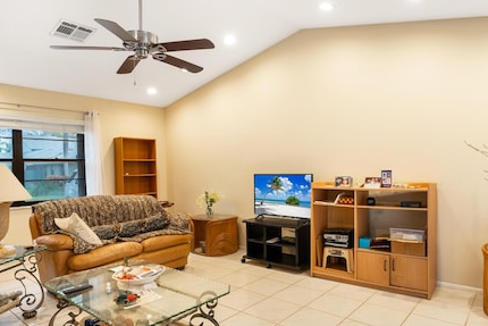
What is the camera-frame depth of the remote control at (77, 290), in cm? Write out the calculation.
Edges: (58, 290), (92, 288)
Real size across the view ≈ 23.9 cm
Apparent size = √((92 − 58)² + (290 − 288)²) = 34 px
Focal length ≈ 340 px
Depth = focal length × real size / apparent size = 340 × 23.9 / 34 = 239.0 cm
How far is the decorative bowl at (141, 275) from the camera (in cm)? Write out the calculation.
Edges: (112, 274), (165, 271)
Real size across the view ≈ 38.2 cm
Apparent size = √((165 − 112)² + (274 − 271)²) = 53 px
Depth = focal length × real size / apparent size = 340 × 38.2 / 53 = 245.1 cm
